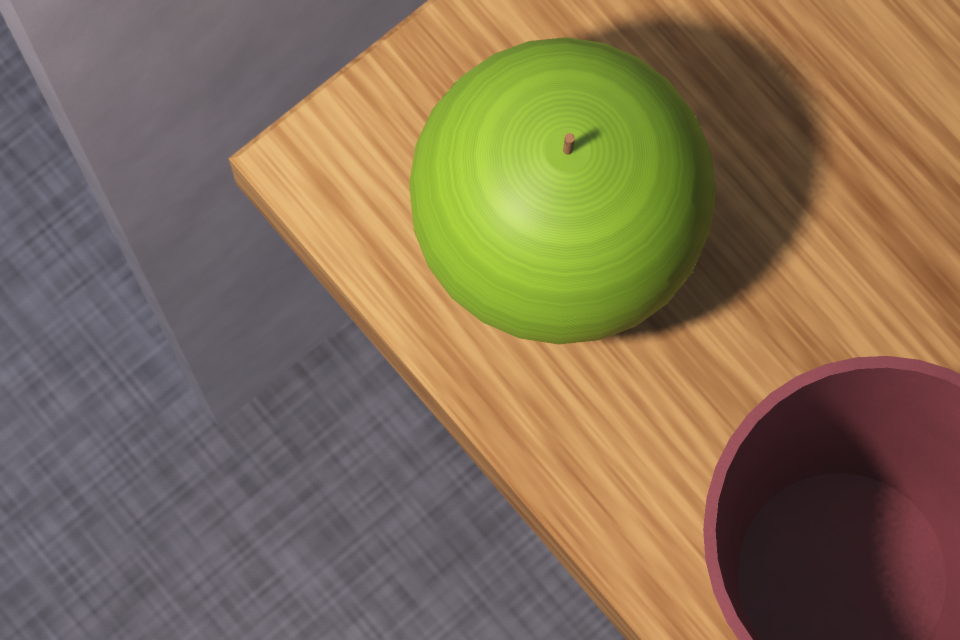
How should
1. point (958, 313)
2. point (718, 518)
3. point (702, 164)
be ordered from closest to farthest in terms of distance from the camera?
point (718, 518) → point (702, 164) → point (958, 313)

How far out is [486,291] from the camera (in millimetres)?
649

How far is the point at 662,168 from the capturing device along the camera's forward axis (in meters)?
0.641

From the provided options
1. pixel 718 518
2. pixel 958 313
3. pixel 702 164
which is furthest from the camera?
pixel 958 313

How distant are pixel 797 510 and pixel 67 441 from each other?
0.902 m

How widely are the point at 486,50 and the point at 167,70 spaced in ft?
0.911

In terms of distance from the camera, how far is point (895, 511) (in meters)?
0.686

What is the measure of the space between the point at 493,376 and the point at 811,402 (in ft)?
0.341

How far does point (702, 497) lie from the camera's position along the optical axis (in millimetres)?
691

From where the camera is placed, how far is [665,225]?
64.2cm

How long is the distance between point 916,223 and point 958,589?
106mm

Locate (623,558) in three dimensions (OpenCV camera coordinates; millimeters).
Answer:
(39, 65, 687)

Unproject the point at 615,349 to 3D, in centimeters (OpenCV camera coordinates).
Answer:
(3.8, 0.8, 70.0)

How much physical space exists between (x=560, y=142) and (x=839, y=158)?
0.113 m

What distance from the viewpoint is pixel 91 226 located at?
1.554 meters

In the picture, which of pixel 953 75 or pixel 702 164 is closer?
pixel 702 164

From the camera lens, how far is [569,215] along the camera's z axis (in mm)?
633

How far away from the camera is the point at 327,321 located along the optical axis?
150.4cm

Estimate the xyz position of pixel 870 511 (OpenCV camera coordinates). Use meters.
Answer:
(0.107, 0.052, 0.686)

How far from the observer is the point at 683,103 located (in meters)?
0.660

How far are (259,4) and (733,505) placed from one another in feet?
1.337

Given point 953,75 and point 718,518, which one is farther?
point 953,75

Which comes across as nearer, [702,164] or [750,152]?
[702,164]
